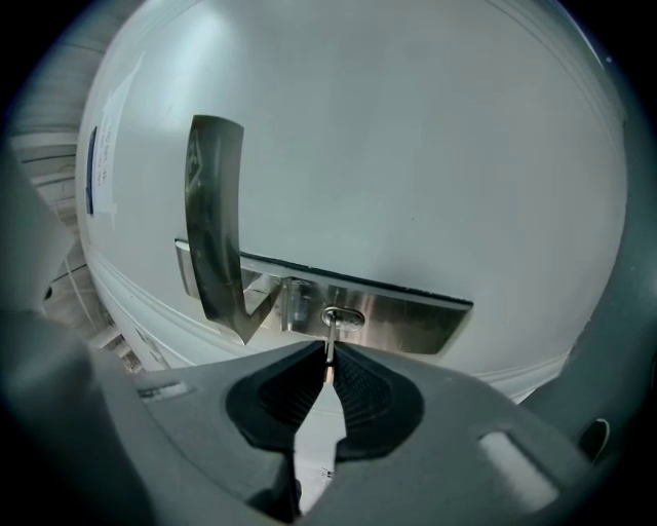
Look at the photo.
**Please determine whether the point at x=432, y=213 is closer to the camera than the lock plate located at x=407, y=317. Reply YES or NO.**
YES.

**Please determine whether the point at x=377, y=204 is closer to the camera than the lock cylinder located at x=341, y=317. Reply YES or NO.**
YES.

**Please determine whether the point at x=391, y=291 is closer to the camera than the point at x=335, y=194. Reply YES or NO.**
NO.

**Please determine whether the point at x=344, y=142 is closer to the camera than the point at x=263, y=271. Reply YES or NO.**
YES.

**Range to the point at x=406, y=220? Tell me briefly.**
86 mm, roughly.

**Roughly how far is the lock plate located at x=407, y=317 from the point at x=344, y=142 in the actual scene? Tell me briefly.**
Estimated: 131 mm.

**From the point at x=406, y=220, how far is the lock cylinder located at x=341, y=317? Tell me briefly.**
Around 90 mm, point to point.

